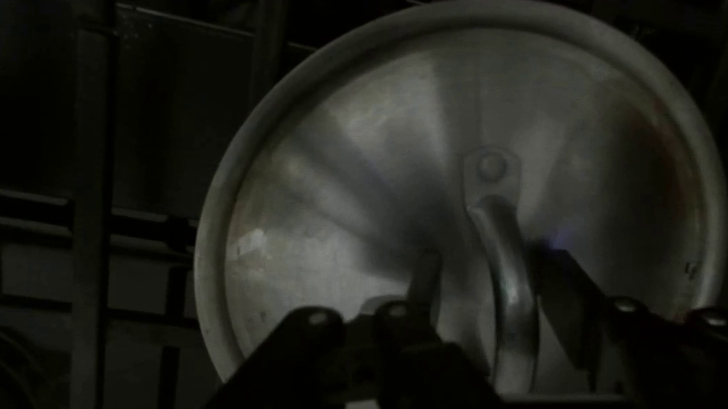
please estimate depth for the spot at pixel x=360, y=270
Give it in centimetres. around 18.0 cm
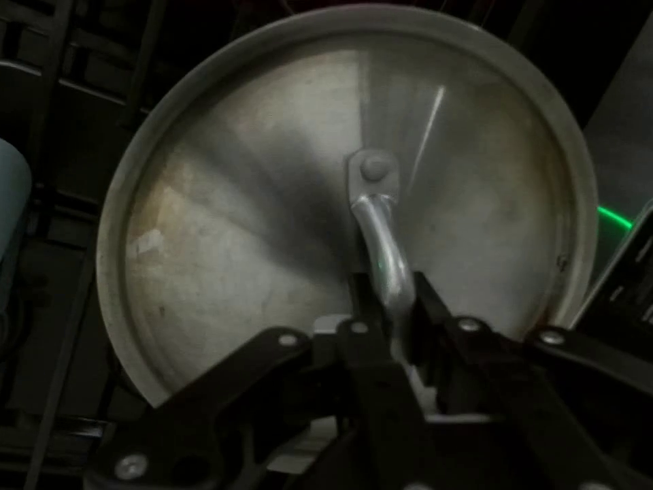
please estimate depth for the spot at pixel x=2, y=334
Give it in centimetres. around 40.0 cm
